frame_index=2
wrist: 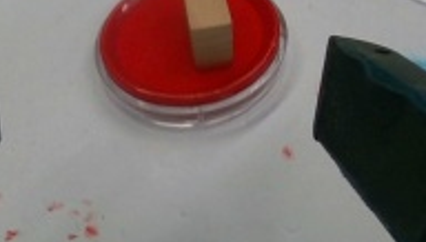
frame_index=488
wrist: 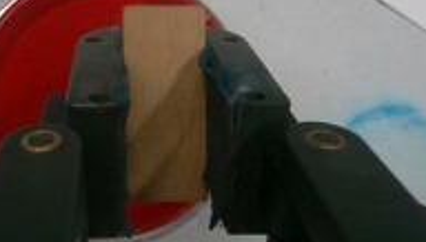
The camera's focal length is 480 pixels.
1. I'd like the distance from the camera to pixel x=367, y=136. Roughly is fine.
About 0.16 meters.
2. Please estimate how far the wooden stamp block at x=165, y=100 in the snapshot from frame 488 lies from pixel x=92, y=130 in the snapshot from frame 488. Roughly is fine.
About 0.02 meters.
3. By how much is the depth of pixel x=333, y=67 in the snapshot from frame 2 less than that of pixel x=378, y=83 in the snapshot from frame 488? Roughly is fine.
0.06 meters.
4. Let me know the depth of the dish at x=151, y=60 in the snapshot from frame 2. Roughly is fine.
About 0.20 meters.
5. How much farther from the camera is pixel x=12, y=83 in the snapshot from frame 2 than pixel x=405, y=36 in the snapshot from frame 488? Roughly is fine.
0.04 meters.
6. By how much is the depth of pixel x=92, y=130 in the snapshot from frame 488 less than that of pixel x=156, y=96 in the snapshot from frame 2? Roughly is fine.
0.11 meters.
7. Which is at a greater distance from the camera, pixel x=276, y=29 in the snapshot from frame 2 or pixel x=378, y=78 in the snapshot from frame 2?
Pixel x=276, y=29 in the snapshot from frame 2.
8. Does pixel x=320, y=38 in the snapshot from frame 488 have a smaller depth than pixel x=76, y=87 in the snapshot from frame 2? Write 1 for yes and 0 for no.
1
